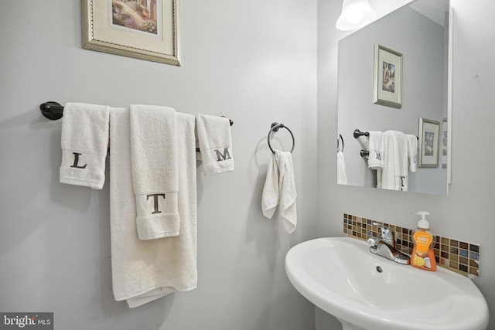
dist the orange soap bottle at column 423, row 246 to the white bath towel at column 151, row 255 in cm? 91.2 centimetres.
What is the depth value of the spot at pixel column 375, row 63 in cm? 110.2 centimetres.
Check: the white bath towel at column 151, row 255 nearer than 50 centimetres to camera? No.
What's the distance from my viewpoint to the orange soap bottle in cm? 92.8 centimetres.
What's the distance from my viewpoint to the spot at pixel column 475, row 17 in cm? 84.8 centimetres.
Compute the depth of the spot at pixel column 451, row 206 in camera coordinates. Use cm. 89.9 centimetres.
